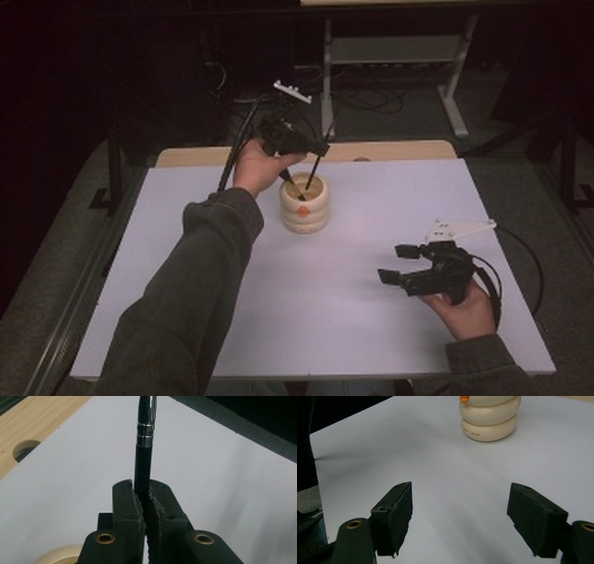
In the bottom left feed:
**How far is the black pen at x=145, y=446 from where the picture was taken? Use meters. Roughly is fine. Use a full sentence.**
The distance between the lens and the black pen at x=145, y=446 is 0.10 m.

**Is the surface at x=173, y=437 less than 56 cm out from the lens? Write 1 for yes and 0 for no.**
1

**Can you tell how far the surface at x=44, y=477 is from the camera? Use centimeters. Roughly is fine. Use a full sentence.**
The surface at x=44, y=477 has a depth from the camera of 31 cm.

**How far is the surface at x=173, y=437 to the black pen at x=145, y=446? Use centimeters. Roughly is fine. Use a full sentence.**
Measured point to point, the surface at x=173, y=437 and the black pen at x=145, y=446 are 32 cm apart.

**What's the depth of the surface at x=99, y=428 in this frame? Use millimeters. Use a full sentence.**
In this image, the depth of the surface at x=99, y=428 is roughly 381 mm.

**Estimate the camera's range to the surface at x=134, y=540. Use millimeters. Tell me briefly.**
The surface at x=134, y=540 is at a depth of 81 mm.

